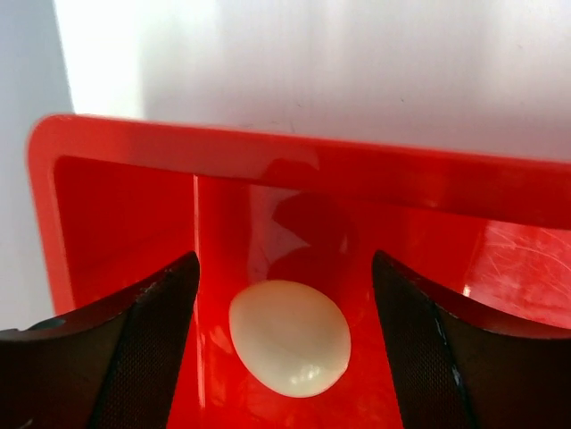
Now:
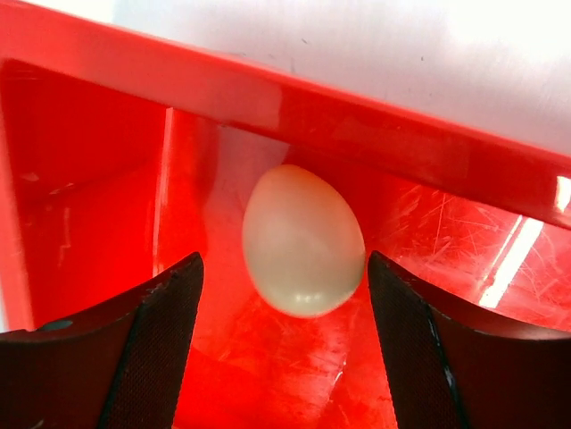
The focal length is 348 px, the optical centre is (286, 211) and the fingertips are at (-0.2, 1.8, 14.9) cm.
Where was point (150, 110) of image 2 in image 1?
[179, 180]
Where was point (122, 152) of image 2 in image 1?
[156, 219]
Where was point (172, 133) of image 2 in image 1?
[198, 197]
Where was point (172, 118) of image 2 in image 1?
[197, 183]
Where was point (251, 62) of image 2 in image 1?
[252, 129]
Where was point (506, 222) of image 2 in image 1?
[522, 237]
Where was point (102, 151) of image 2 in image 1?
[138, 220]
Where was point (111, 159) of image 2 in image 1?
[146, 226]
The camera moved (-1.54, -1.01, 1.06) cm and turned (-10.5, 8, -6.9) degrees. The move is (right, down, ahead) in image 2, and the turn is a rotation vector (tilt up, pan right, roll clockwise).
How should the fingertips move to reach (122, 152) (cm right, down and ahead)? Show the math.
Match in image 1: (156, 219)
Lens distortion: small
Without the rotation = (156, 219) rotated by (10.5, -8, 6.9) degrees = (98, 133)
Shift in x = 98 − 122 = -24 px
Pixels from centre = 98 − 286 = -188 px
Depth = (focal length × move right − pixels from centre × move ahead) ÷ shift = (348 × (-1.54) − (-188) × 1.06) ÷ (-24) = (-535.92 − (-199.28)) ÷ (-24) = -336.64 ÷ (-24) = 14.0 cm
Right of the camera = (x − centre x) × depth ÷ focal length = (122 − 286) × 14.0 ÷ 348 = -6.6 cm
Down from the camera = (y − centre y) × depth ÷ focal length = (152 − 211) × 14.0 ÷ 348 = -2.4 cm
From the fingertips = (right, down, depth) − fingertips = (-6.6, -2.4, 14.0) − (-0.2, 1.8, 14.9) = (-6.4, -4.2, -0.9) cm
Between the fingers? no
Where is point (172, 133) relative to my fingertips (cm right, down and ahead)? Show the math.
Match in image 1: (198, 197)
Lens distortion: small
Without the rotation = (198, 197) rotated by (10.5, -8, 6.9) degrees = (147, 115)
Shift in x = 147 − 172 = -25 px
Pixels from centre = 147 − 286 = -139 px
Depth = (focal length × move right − pixels from centre × move ahead) ÷ shift = (348 × (-1.54) − (-139) × 1.06) ÷ (-25) = (-535.92 − (-147.34)) ÷ (-25) = -388.58 ÷ (-25) = 15.5 cm
Right of the camera = (x − centre x) × depth ÷ focal length = (172 − 286) × 15.5 ÷ 348 = -5.1 cm
Down from the camera = (y − centre y) × depth ÷ focal length = (133 − 211) × 15.5 ÷ 348 = -3.5 cm
From the fingertips = (right, down, depth) − fingertips = (-5.1, -3.5, 15.5) − (-0.2, 1.8, 14.9) = (-4.9, -5.3, 0.6) cm
Between the fingers? no
